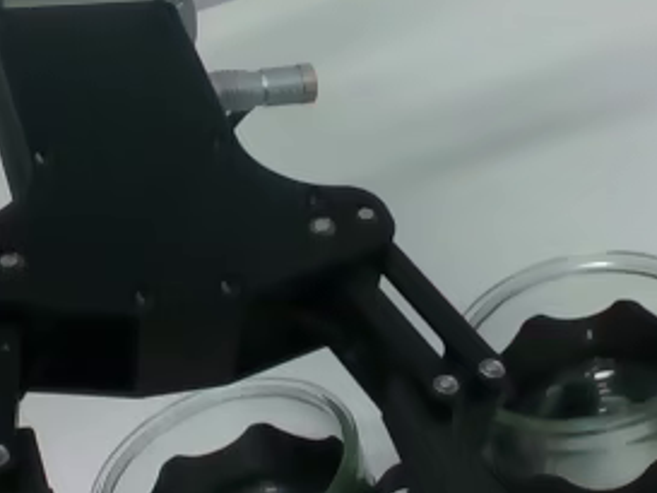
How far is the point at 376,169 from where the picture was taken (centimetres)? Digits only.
59.1
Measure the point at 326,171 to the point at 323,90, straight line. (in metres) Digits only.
0.074
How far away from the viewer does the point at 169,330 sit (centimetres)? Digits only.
28.3
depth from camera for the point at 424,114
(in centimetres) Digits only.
61.6
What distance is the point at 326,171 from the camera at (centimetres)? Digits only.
60.1
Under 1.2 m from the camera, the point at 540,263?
Yes
